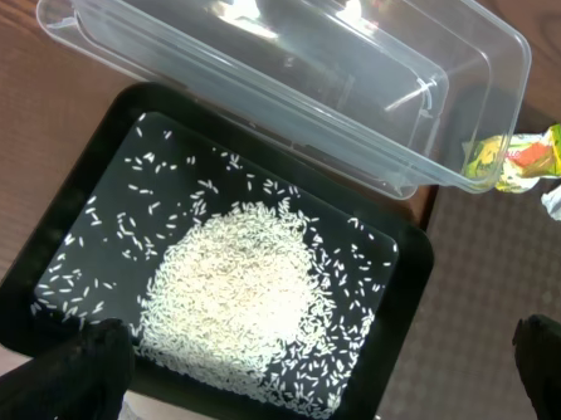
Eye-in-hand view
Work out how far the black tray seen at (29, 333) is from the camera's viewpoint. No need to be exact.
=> 26cm
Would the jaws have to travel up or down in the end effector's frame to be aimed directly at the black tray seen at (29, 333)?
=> down
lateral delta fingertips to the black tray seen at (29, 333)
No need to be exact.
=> 19cm to the left
